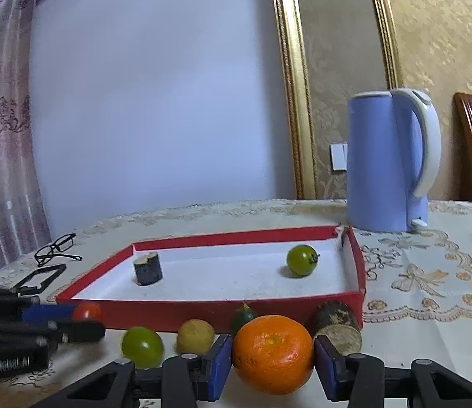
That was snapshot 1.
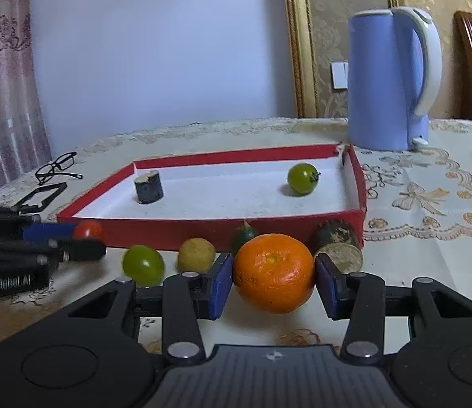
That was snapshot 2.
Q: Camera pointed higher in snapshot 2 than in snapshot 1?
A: no
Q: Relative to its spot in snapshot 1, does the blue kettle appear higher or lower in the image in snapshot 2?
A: higher
